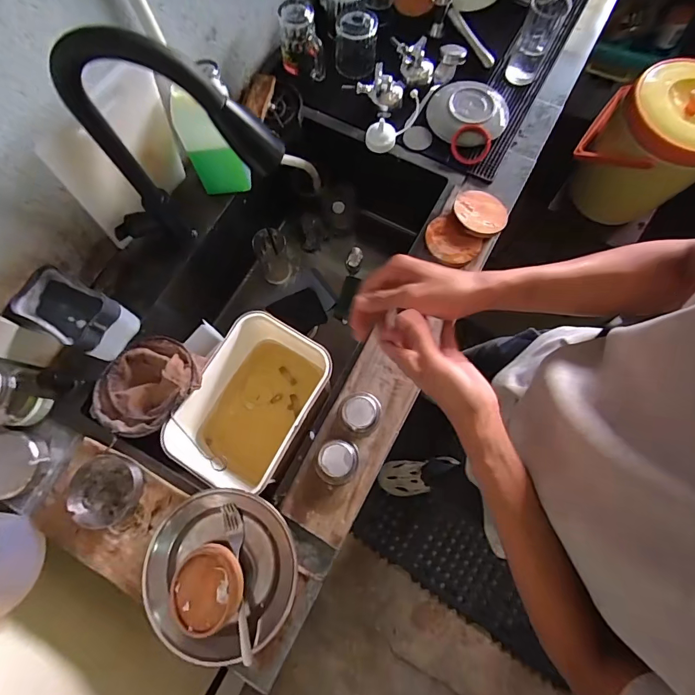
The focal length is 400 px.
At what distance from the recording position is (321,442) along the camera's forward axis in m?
0.635

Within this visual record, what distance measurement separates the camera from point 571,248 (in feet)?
4.962

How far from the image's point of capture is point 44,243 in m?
0.603

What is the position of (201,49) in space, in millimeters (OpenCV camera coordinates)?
(-259, -527, 680)

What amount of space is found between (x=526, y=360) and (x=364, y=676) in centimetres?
138.9

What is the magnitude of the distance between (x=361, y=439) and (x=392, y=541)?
1.060m

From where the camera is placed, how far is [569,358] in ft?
1.605

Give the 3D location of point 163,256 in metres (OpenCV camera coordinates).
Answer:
(-0.345, -0.172, 0.738)

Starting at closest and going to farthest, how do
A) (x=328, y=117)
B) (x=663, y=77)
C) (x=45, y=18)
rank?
(x=45, y=18)
(x=328, y=117)
(x=663, y=77)

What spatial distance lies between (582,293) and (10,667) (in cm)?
86.5

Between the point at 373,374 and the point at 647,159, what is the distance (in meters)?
1.017

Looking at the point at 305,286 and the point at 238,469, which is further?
the point at 305,286

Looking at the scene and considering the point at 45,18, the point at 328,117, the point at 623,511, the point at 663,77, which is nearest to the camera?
the point at 623,511

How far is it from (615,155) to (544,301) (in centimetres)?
95.0

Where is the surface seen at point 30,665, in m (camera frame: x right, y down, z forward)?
(-0.432, 0.432, 0.559)

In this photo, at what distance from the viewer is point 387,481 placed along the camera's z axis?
1533mm

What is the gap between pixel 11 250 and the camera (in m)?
0.567

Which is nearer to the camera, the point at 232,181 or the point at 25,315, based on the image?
the point at 25,315

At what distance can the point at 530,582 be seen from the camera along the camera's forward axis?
396mm

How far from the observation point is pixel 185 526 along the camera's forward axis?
605 mm

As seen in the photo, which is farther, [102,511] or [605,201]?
[605,201]

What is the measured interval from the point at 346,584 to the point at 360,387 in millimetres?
1118

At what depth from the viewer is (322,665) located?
141.4 centimetres
